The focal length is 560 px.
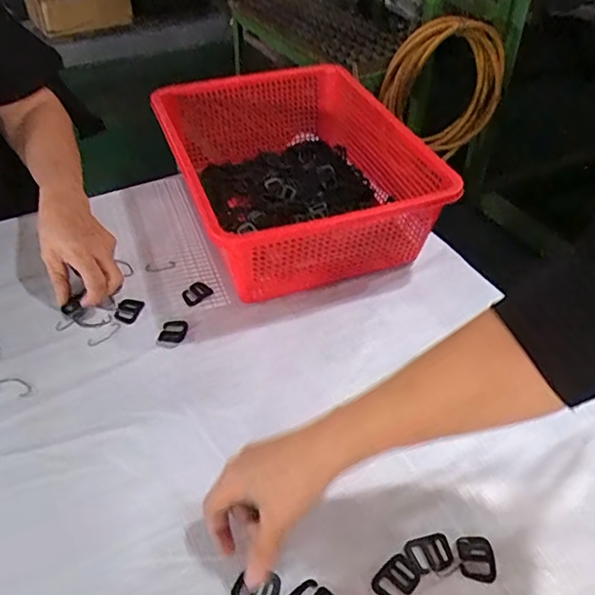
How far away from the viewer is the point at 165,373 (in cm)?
55.6

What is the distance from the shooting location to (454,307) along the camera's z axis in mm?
620

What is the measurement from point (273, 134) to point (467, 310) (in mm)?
408

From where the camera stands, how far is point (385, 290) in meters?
0.644

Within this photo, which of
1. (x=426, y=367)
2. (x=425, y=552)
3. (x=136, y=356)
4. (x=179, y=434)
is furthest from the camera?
(x=136, y=356)

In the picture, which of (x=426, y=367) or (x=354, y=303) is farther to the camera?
(x=354, y=303)

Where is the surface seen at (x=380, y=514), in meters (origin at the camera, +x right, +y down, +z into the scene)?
(0.067, 0.175, 0.450)

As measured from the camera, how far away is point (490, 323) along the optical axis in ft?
1.177

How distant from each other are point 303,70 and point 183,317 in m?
0.427

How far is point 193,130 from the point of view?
780mm

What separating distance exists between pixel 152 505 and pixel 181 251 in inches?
12.92

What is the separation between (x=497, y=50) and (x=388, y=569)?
1453mm

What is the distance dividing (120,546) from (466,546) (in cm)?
26.9

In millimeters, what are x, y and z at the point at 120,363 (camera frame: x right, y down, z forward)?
(-179, 67, 564)

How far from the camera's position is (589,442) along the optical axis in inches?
19.87

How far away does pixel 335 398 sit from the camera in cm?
53.8

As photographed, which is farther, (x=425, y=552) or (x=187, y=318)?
(x=187, y=318)

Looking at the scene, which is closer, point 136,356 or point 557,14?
point 136,356

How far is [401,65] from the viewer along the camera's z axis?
1.413 m

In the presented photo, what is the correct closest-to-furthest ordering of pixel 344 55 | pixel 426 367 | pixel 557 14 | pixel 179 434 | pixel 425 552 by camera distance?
pixel 426 367, pixel 425 552, pixel 179 434, pixel 344 55, pixel 557 14

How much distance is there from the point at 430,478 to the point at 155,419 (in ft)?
0.826

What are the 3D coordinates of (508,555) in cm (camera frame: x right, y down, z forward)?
(16.3, 19.8, 43.0)

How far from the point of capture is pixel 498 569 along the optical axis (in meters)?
0.421
